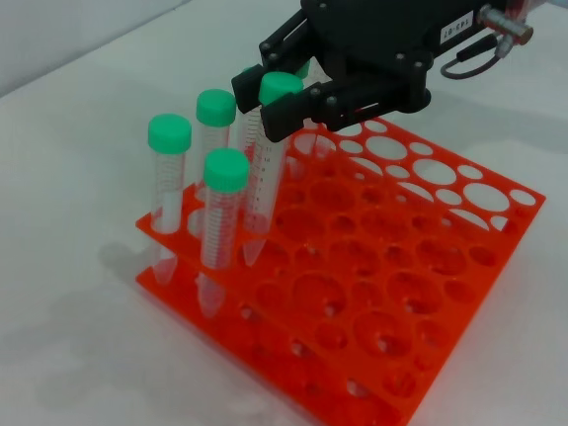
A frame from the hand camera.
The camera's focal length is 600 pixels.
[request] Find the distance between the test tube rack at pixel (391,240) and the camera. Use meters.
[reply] Around 0.357 m.
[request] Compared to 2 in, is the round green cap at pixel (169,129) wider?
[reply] No.
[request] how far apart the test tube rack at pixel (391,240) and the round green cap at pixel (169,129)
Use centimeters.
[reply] Around 15.7 cm.
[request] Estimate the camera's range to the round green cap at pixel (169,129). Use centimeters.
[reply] Around 27.2 cm.
